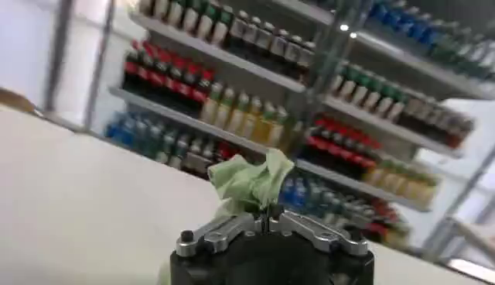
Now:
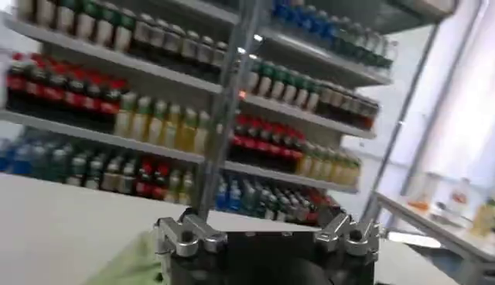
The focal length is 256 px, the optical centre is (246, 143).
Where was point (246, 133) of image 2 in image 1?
[319, 134]
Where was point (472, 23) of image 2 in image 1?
out of view
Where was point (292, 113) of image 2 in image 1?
[370, 120]
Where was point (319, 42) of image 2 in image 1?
[416, 47]
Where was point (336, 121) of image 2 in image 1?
[417, 135]
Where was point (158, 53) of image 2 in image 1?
[248, 48]
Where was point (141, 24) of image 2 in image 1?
[238, 20]
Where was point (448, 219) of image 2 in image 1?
out of view
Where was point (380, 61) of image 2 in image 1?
[487, 74]
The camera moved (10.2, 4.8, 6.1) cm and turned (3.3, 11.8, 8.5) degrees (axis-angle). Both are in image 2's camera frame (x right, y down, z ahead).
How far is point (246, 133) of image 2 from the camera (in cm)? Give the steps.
Match in image 1: (319, 134)
Lens distortion: small
With the camera's turn undone = (319, 134) rotated by (-3.3, -11.8, -8.5) degrees = (264, 142)
Parallax in x = 264 − 246 = 18 px
Pixels from centre = 264 − 246 = 18 px
Depth = (focal length × move right − pixels from centre × move ahead) / parallax = (256 × 10.2 − 18 × 6.1) / 18 = (2611.2 − 109.8) / 18 = 2501.4 / 18 = 139.0 cm
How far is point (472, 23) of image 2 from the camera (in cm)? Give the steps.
Match in image 1: out of view, so can't triangulate
Depth by eye ≈ 239.1 cm
